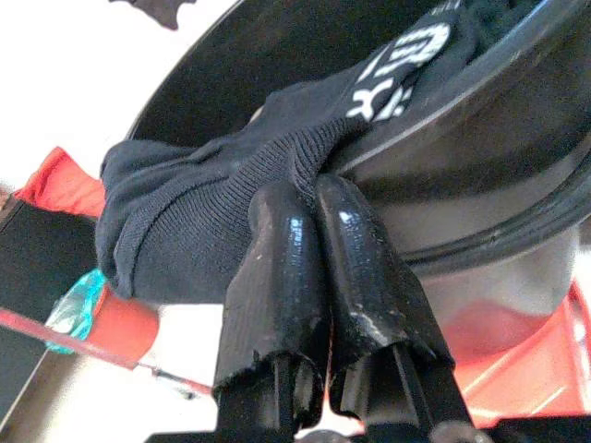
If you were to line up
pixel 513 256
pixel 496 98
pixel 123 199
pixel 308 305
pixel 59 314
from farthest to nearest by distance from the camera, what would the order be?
pixel 59 314
pixel 123 199
pixel 513 256
pixel 496 98
pixel 308 305

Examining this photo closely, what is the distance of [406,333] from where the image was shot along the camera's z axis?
0.06 meters

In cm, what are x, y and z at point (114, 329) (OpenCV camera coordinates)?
(-44.3, 27.7, 90.9)

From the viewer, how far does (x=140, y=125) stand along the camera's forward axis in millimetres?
268

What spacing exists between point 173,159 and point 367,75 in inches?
4.51

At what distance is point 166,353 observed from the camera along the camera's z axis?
3.168 ft

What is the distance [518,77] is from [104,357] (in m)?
0.72

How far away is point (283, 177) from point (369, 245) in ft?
0.15

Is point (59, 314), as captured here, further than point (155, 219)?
Yes

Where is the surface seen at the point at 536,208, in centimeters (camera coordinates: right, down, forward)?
(9.0, -0.3, 13.9)

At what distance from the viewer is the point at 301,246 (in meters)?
0.07

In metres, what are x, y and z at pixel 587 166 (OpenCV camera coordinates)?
(0.108, -0.018, 0.137)

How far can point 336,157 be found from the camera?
0.351 feet

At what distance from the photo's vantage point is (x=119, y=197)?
0.17 m

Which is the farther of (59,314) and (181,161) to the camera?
(59,314)

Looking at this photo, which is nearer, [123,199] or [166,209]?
[166,209]

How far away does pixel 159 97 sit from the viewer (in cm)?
28.5

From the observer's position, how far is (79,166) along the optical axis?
0.76 m

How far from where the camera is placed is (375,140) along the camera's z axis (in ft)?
0.34

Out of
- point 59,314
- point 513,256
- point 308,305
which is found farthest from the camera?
point 59,314

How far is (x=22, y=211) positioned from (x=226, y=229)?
98.7cm

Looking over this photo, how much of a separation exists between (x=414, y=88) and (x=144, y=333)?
1001mm

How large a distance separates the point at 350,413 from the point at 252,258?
3.1cm
